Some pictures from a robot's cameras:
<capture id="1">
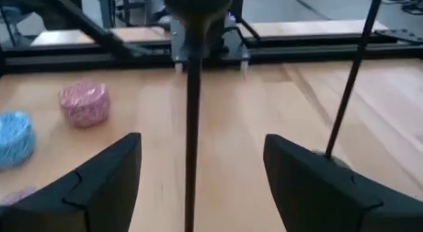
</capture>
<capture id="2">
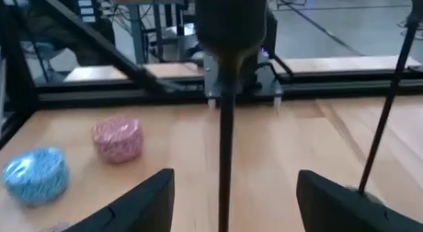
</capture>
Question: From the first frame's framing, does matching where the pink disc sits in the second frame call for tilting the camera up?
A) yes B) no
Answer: A

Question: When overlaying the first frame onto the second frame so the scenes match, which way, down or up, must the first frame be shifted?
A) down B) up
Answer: A

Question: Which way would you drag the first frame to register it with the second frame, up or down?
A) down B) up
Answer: A

